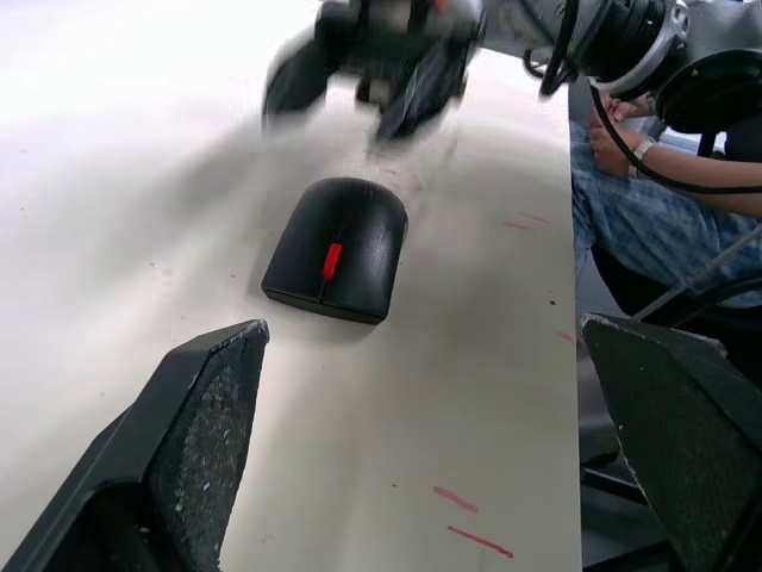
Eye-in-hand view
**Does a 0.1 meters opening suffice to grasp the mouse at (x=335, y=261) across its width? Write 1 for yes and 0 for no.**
1

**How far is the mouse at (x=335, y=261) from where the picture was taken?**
0.205 meters.

